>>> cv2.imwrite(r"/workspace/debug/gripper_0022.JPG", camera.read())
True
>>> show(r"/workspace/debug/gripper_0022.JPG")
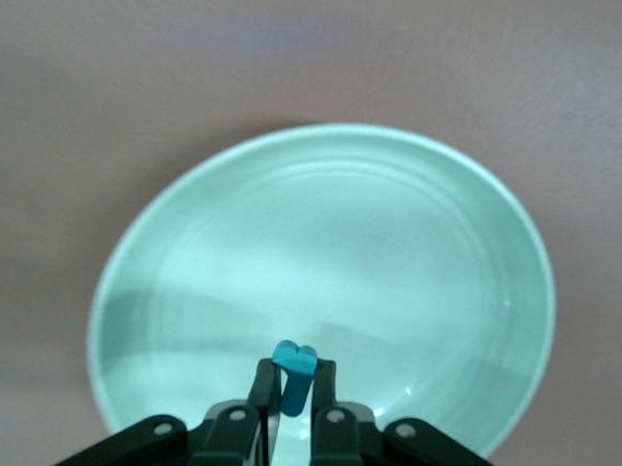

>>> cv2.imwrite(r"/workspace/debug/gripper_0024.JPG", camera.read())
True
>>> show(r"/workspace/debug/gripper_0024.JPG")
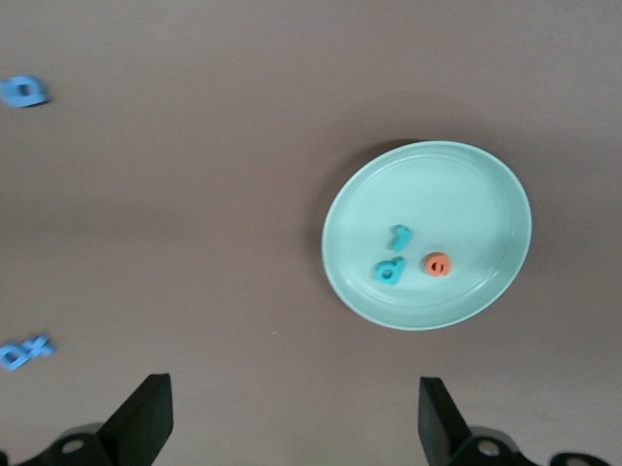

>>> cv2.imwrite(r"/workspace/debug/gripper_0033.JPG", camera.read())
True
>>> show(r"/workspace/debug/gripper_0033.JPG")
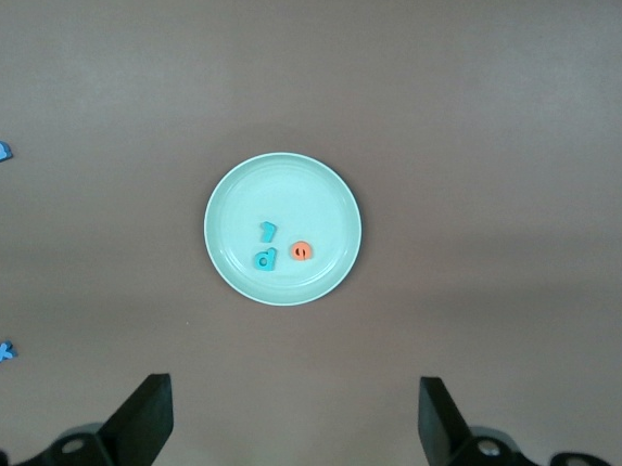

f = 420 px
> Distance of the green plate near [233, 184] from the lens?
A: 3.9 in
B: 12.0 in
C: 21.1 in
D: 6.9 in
C
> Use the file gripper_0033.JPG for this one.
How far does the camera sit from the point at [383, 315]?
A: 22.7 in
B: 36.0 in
A
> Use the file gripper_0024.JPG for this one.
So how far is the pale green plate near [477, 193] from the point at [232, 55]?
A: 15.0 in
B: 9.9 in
B
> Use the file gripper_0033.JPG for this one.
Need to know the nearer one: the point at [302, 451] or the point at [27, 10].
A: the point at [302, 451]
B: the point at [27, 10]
B
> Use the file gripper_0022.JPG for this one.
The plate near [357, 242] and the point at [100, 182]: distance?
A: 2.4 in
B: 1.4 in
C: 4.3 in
C
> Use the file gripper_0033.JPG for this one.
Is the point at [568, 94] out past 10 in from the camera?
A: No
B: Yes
B
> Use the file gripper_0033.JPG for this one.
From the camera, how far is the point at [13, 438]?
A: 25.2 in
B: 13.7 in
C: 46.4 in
A
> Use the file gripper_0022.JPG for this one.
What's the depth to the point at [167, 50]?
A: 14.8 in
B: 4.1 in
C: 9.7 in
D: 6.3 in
D
